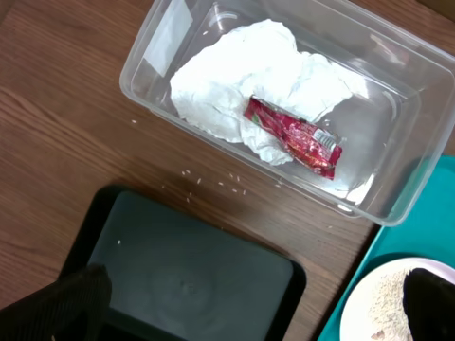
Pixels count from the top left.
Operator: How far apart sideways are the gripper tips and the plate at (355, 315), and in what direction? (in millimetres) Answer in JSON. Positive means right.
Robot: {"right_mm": 123}
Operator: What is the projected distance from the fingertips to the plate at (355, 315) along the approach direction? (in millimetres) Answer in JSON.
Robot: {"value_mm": 200}
